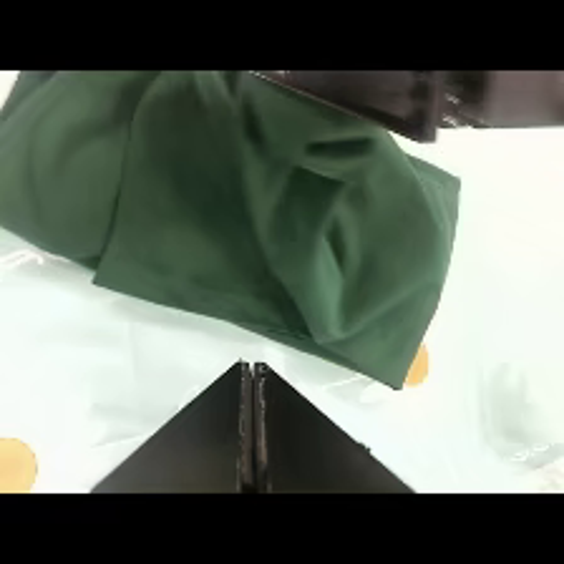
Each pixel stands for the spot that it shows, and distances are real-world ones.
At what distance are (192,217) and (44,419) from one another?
14.6 centimetres

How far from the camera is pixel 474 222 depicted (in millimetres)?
531

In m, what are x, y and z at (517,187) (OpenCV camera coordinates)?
(0.237, -0.097, 0.563)

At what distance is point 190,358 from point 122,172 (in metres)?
0.122

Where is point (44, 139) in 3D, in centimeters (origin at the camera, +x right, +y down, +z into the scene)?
(-12.0, -8.4, 33.2)

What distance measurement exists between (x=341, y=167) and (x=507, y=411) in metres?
0.295

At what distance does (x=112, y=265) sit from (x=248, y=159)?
0.109 meters

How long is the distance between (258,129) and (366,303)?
142 mm

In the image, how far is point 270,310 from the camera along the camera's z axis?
0.404 metres

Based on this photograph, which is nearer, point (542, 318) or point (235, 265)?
point (235, 265)

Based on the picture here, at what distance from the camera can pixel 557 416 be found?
1.953 ft

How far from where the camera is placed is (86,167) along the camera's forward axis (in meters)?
0.347

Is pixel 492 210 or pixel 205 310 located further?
pixel 492 210

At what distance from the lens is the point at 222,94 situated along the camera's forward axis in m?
0.376

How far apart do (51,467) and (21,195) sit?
0.151 m

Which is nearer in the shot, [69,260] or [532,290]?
[69,260]

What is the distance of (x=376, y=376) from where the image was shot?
45.7 cm

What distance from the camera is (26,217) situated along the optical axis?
33.1cm

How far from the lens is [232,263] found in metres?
0.388

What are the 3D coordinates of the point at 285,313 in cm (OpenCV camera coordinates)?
(1.5, 1.5, 40.8)

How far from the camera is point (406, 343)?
0.466 metres
